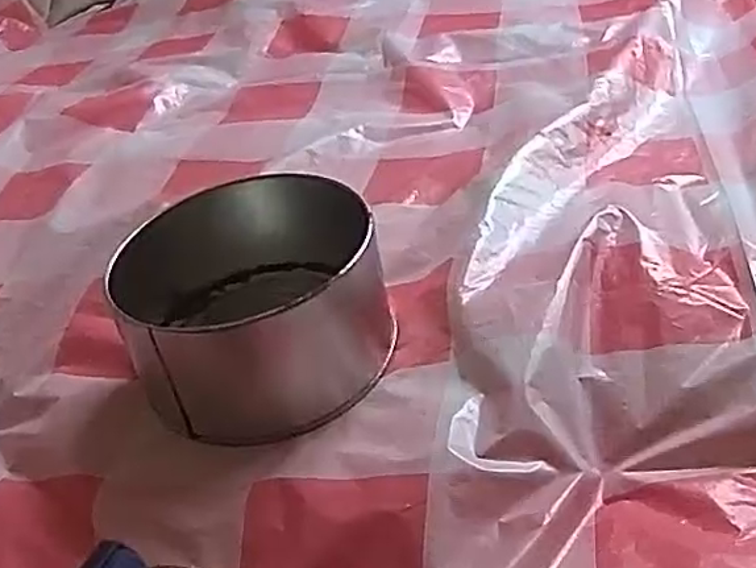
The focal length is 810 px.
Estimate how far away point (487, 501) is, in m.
0.23
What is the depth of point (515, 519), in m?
0.23
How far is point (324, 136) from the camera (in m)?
0.43
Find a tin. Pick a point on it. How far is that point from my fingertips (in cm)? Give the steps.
Where the fingertips would meet: pixel (486, 547), depth ≈ 12.9 cm
Tin: pixel (253, 324), depth ≈ 24.0 cm
Forward = object depth - fingertip depth = 24.0 - 12.9 = 11.1 cm
Right of the fingertips ≈ -7.0 cm
Down from the fingertips ≈ -3.6 cm
Distance = sqrt(forward^2 + right^2 + down^2) = sqrt(11.1^2 + (-7.0)^2 + (-3.6)^2) = 13.6 cm
